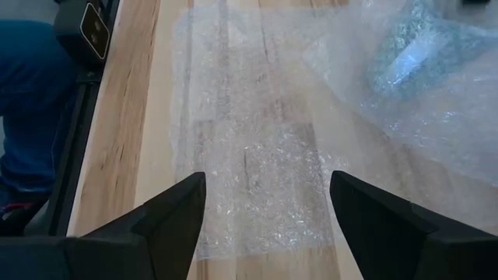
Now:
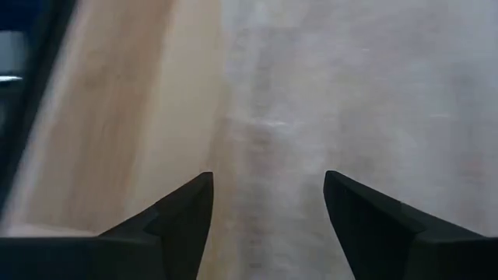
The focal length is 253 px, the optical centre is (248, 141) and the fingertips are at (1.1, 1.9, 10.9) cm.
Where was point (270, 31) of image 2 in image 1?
[199, 123]
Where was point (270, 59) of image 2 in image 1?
[201, 139]
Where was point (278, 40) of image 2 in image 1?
[204, 127]
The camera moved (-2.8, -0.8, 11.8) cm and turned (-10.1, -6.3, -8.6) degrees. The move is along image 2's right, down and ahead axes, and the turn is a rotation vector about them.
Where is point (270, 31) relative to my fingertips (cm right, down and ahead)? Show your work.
Same point in image 1: (199, 123)
Lens distortion: small
With the camera's turn undone = (199, 123) rotated by (10.1, 6.3, 8.6) degrees = (233, 73)
Shift in y = 73 - 31 = 42 px
Pixels from centre = 73 - 141 = -68 px
Depth = (focal length * move down - pixels from centre * move ahead) / shift = (253 * (-0.8) - (-68) * 11.8) / 42 = (-202.4 - (-802.4)) / 42 = 600 / 42 = 14.3 cm
Right of the camera = (x - centre x) * depth / focal length = (270 - 248) * 14.3 / 253 = 1.2 cm
Down from the camera = (y - centre y) * depth / focal length = (31 - 141) * 14.3 / 253 = -6.2 cm
Offset = (right, down, depth) - fingertips = (1.2, -6.2, 14.3) - (1.1, 1.9, 10.9) = (0.1, -8.1, 3.4) cm
Between the fingers? no
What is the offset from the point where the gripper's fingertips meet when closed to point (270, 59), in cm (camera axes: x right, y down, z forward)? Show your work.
Same point in image 1: (201, 139)
Lens distortion: small
With the camera's turn undone = (201, 139) rotated by (10.1, 6.3, 8.6) degrees = (233, 89)
Shift in x = 233 - 270 = -37 px
Pixels from centre = 233 - 248 = -15 px
Depth = (focal length * move right - pixels from centre * move ahead) / shift = (253 * (-2.8) - (-15) * 11.8) / (-37) = (-708.4 - (-177)) / (-37) = -531.4 / (-37) = 14.4 cm
Right of the camera = (x - centre x) * depth / focal length = (270 - 248) * 14.4 / 253 = 1.3 cm
Down from the camera = (y - centre y) * depth / focal length = (59 - 141) * 14.4 / 253 = -4.7 cm
Offset = (right, down, depth) - fingertips = (1.3, -4.7, 14.4) - (1.1, 1.9, 10.9) = (0.2, -6.6, 3.5) cm
Between the fingers? no
